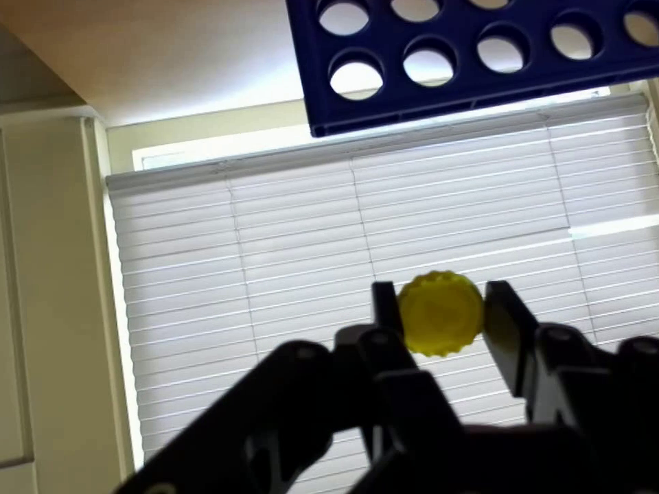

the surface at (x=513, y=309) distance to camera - 5.5 in.
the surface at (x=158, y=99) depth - 26.6 in.
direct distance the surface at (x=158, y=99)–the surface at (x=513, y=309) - 25.2 in.
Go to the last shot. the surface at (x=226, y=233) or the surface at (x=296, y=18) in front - The surface at (x=296, y=18).
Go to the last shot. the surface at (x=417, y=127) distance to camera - 31.0 in.
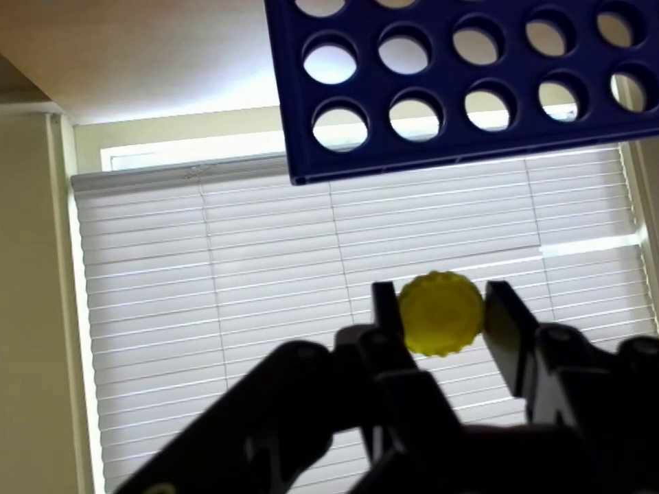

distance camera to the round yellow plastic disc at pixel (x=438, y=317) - 6.5 in.
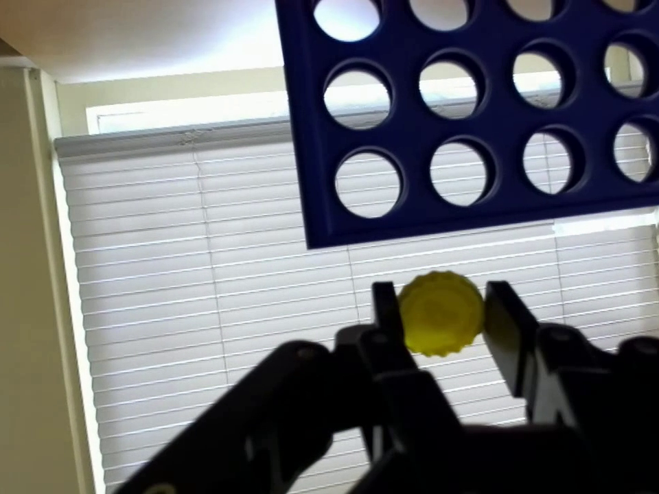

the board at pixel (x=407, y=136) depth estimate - 7.1 in.
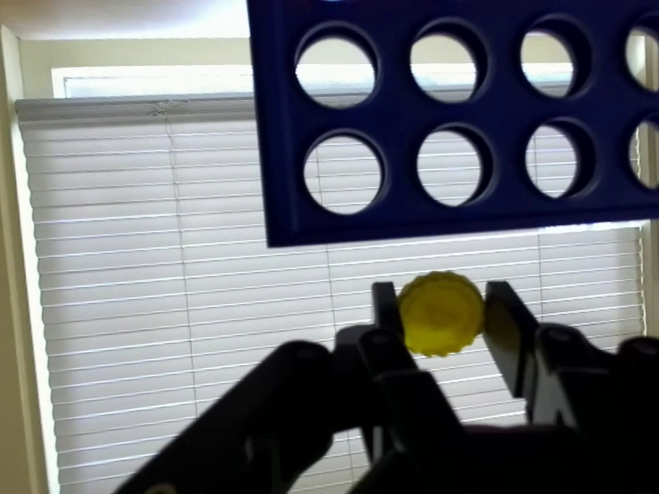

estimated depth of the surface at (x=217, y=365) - 26.8 in.
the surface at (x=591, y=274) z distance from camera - 29.5 in.
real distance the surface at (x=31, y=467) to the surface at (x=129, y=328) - 7.9 in.
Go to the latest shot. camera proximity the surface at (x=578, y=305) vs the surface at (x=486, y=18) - The surface at (x=486, y=18).
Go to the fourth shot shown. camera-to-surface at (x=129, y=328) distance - 26.0 in.
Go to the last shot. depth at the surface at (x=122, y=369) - 26.1 in.
